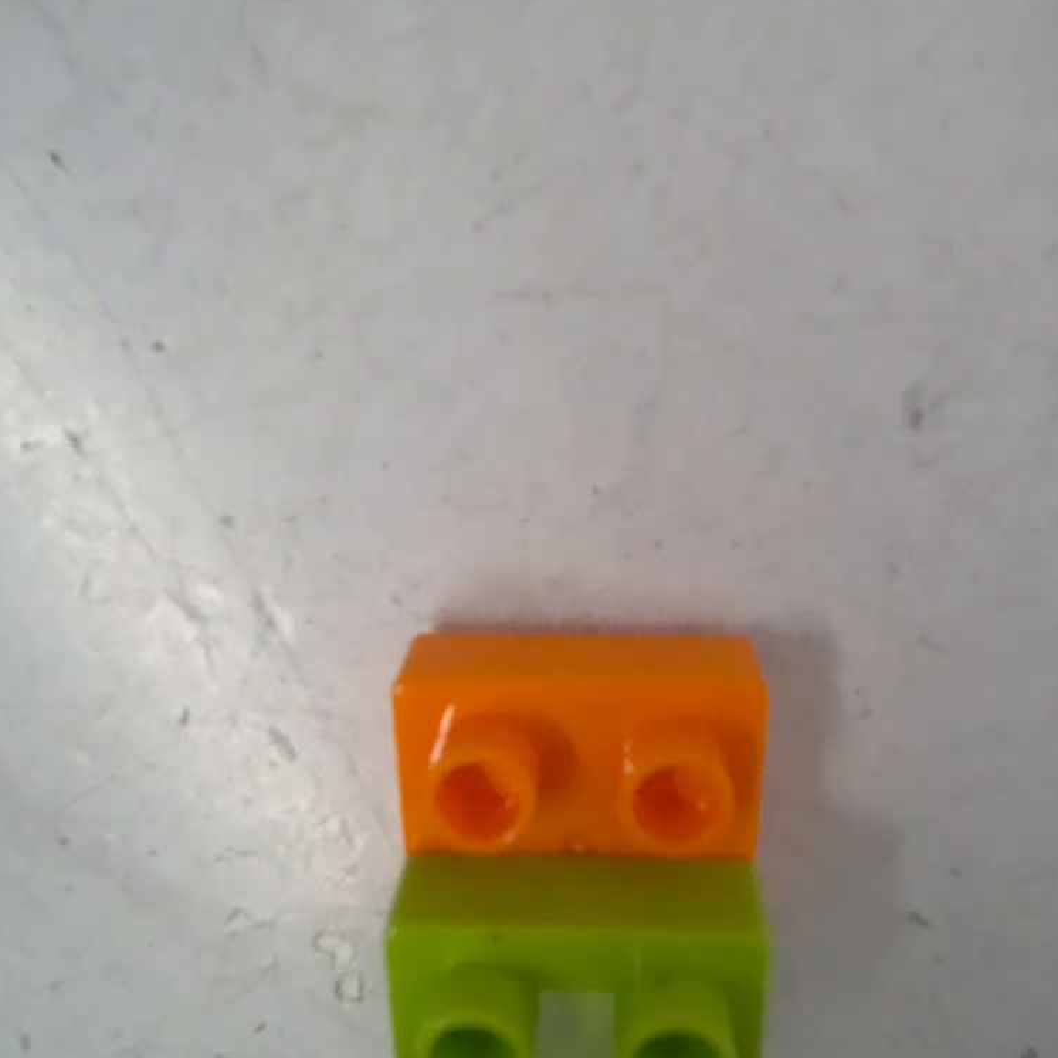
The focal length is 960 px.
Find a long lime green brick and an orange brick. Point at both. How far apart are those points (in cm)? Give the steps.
Long lime green brick: pixel (576, 969), depth ~ 7.6 cm
Orange brick: pixel (576, 745), depth ~ 7.9 cm
Gap across the image ~ 1.6 cm
Depth gap = 7.9 - 7.6 = 0.3 cm
Straight-line distance = sqrt(gap across the image**2 + depth gap**2) = sqrt(1.6**2 + 0.3**2) = 1.6 cm
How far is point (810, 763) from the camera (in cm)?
9.3
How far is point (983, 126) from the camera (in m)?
0.08
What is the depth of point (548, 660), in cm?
8.2
